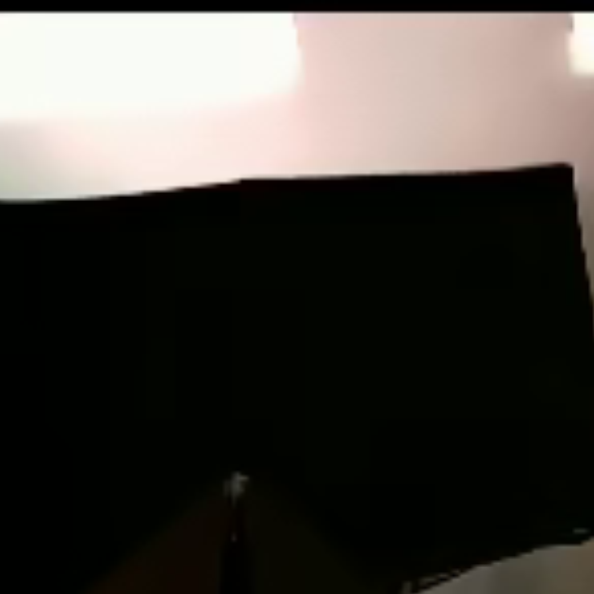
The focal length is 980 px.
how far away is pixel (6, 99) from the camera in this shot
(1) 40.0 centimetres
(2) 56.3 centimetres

1

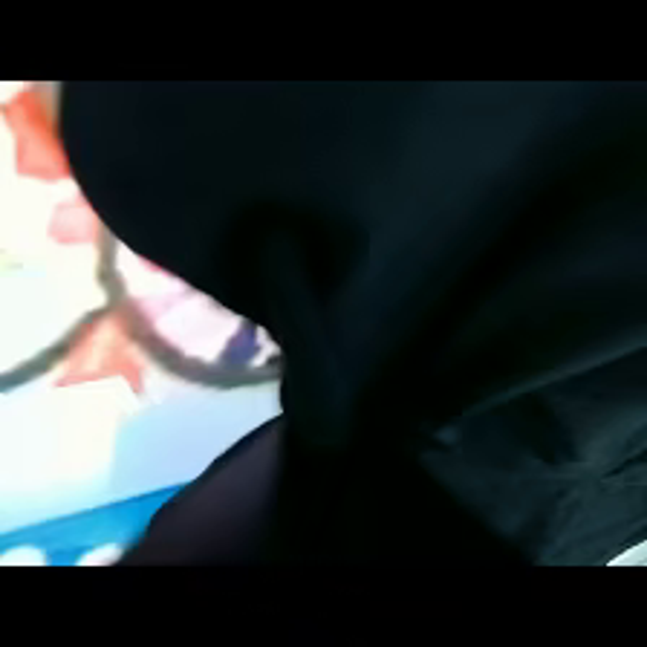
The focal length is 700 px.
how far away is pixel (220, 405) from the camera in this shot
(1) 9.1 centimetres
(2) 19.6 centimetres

2

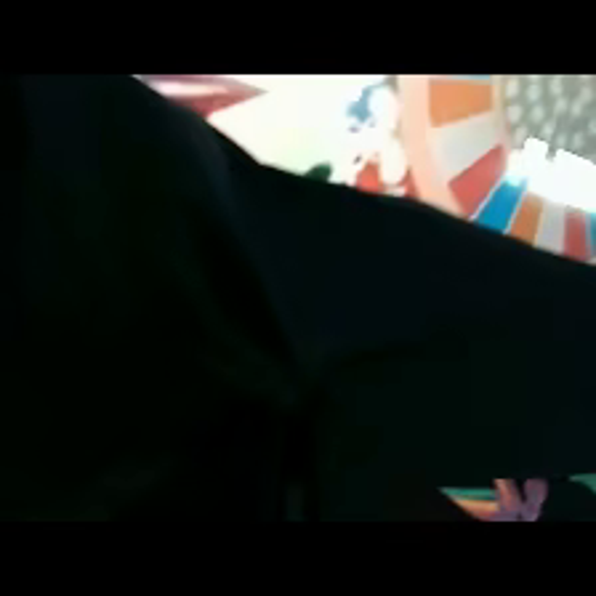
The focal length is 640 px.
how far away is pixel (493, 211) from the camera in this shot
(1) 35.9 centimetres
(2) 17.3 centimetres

1

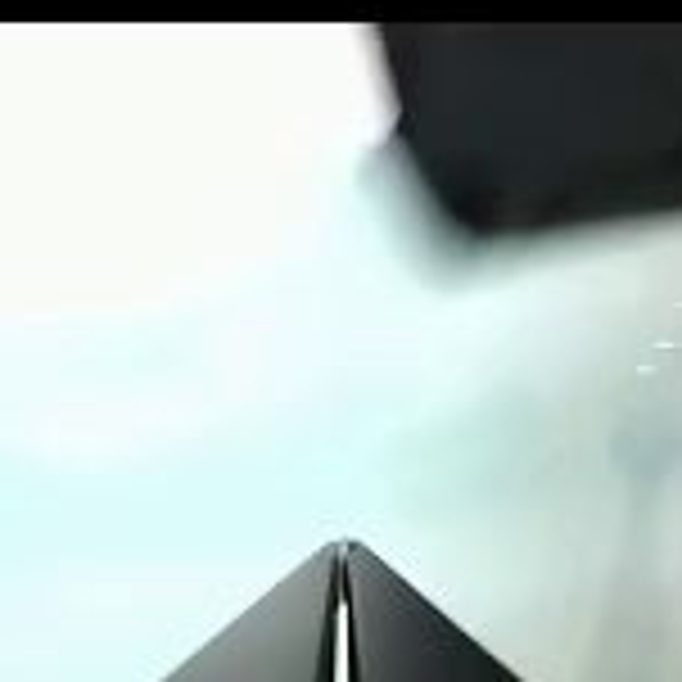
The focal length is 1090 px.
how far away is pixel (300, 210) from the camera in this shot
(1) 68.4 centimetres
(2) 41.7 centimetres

2

